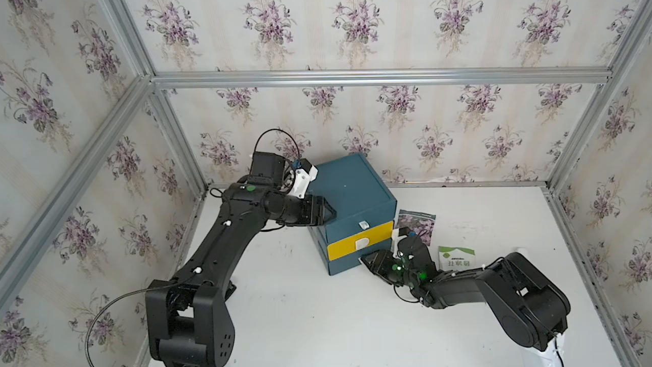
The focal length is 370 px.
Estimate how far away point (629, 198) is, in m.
0.940
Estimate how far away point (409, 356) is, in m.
0.881
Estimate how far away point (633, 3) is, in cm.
85.7
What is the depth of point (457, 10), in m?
0.873
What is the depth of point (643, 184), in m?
0.898
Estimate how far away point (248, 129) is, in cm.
109.9
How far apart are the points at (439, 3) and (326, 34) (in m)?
0.278
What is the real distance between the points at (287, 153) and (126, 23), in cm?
50.1
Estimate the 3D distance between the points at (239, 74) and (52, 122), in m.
0.422
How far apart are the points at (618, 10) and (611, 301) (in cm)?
73.5
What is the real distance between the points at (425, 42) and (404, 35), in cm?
5.6
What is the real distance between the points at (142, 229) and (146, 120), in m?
0.290
